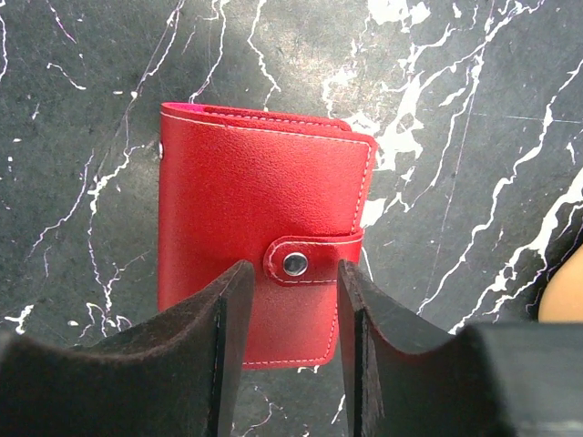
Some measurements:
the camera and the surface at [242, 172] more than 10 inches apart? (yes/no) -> No
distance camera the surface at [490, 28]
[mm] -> Approx. 154 millimeters
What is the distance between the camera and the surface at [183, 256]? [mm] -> Approx. 144 millimeters
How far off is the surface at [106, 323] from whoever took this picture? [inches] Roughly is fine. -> Approx. 7 inches
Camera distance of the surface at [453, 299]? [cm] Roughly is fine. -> Approx. 20 centimeters
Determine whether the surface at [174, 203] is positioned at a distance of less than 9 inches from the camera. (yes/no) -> Yes
